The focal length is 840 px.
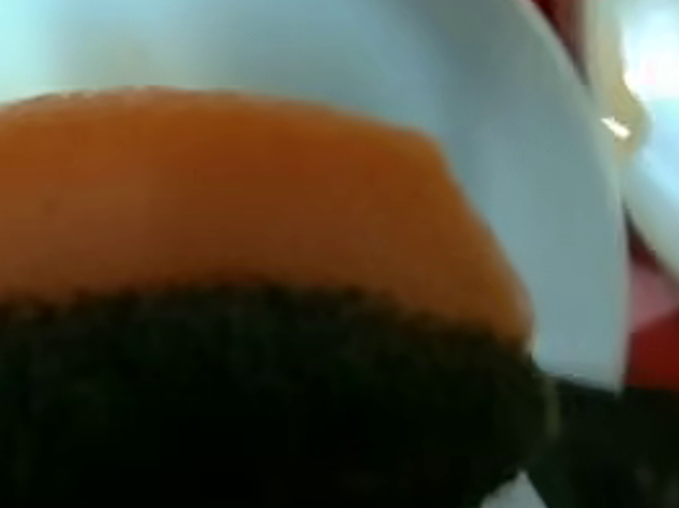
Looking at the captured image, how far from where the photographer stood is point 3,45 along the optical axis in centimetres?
11.2

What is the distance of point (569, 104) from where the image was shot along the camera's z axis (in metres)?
0.138

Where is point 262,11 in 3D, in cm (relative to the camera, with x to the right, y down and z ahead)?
(-1.2, -3.7, 12.6)

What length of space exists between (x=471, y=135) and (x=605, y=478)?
62 mm

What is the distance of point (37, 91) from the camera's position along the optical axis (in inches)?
4.60

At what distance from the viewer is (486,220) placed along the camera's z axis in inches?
5.97

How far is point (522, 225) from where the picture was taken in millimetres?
151

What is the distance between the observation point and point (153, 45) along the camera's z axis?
12.2 centimetres

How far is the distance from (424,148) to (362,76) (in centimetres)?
1.7

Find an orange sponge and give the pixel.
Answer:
(138, 233)

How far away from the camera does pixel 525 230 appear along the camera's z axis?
15.2 cm

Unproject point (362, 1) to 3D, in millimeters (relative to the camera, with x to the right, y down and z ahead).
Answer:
(3, -38, 129)

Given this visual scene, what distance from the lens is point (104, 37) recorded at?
4.66 inches
